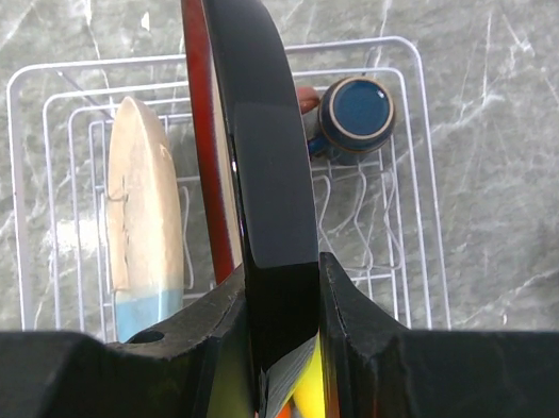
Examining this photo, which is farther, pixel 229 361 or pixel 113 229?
pixel 113 229

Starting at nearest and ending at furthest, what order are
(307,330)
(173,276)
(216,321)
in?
(216,321) → (307,330) → (173,276)

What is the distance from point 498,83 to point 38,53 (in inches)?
18.68

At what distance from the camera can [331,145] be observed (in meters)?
0.35

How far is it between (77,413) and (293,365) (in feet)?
0.32

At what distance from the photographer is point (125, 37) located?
0.44m

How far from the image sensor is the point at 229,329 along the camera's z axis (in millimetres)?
85

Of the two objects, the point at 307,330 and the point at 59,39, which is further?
the point at 59,39

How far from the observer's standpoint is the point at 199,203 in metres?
0.42

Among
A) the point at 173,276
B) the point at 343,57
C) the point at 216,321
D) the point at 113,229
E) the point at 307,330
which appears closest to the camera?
the point at 216,321

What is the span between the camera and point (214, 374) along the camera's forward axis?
0.07m

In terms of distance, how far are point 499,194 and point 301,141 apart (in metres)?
0.37

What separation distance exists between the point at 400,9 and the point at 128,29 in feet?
0.93

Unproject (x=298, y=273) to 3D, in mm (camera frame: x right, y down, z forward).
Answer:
(6, 18, 118)

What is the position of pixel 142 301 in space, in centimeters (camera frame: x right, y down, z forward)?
(-9.3, 6.3, 28.9)

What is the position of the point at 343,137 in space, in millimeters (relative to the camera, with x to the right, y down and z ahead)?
(50, -55, 322)

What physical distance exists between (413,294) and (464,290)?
0.05m

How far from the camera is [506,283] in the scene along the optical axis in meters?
0.41

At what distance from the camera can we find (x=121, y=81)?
17.11 inches

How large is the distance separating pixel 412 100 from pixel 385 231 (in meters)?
0.14

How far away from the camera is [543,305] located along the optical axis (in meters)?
0.41

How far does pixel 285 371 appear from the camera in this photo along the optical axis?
127 mm

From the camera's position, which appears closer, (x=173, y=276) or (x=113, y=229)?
(x=173, y=276)
